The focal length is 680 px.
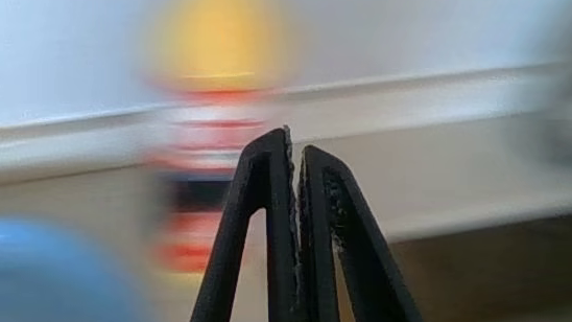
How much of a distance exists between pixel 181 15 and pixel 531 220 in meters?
0.35

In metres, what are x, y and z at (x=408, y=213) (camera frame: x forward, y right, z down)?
(0.516, 0.090, 0.039)

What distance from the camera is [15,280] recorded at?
431 millimetres

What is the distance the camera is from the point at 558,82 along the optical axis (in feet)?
1.87

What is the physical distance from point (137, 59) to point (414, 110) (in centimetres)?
23.4

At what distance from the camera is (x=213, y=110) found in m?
0.33

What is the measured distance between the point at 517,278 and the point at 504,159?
11.1 cm

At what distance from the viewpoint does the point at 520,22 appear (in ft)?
1.74

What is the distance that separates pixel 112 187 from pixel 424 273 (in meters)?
0.25

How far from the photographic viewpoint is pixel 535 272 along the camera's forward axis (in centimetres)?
59.9

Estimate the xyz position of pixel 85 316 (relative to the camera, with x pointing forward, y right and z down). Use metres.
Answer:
(0.421, -0.129, 0.099)

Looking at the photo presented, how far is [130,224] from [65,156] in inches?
2.67

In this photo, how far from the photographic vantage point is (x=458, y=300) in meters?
0.60

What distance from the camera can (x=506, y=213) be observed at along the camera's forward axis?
0.53 metres

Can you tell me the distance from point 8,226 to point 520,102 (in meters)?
0.42

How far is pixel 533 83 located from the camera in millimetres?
582

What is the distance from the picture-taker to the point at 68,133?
0.46 metres

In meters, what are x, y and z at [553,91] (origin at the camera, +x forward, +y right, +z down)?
(0.576, 0.215, -0.056)
